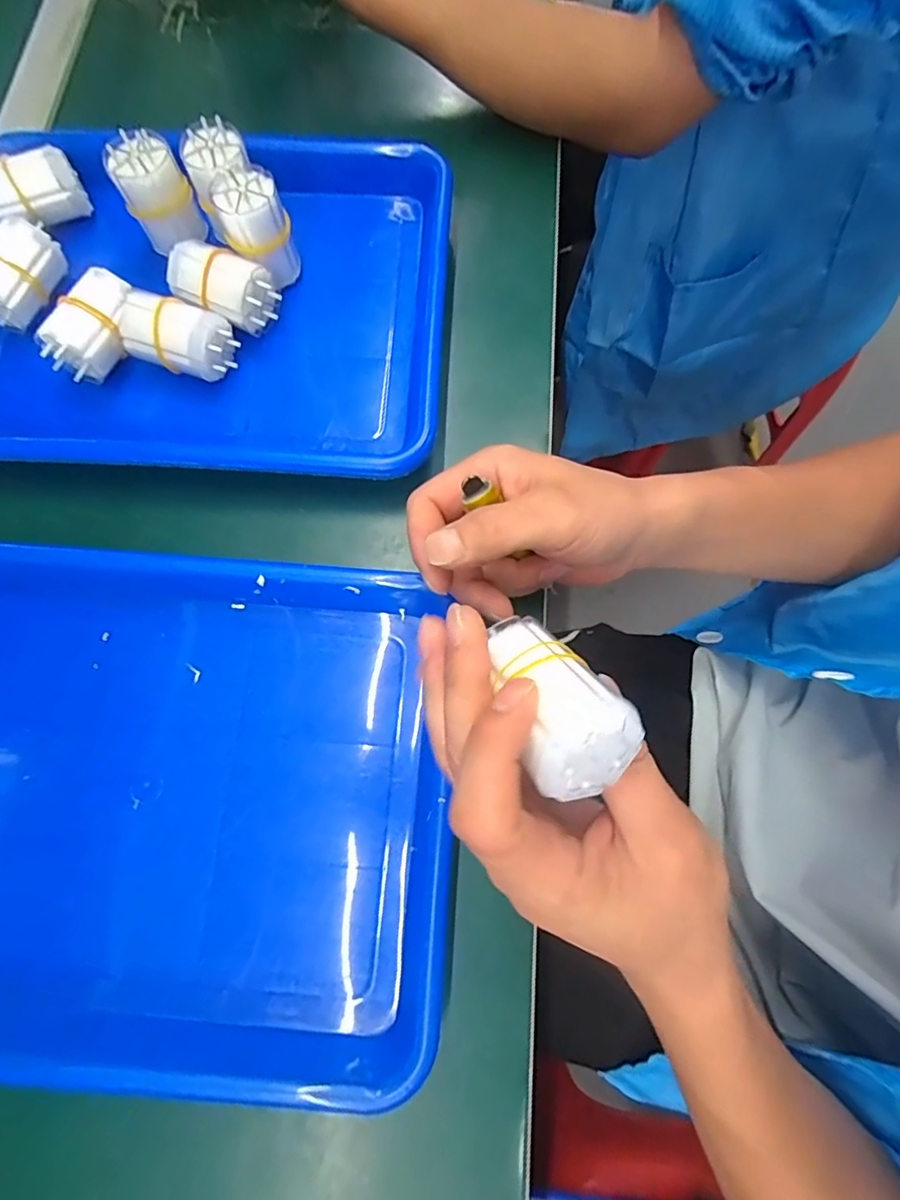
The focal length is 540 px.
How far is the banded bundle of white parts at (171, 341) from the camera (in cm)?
34.1
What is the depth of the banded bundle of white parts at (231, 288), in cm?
35.1
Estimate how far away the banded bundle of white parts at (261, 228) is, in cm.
34.2
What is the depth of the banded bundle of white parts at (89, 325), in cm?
33.3
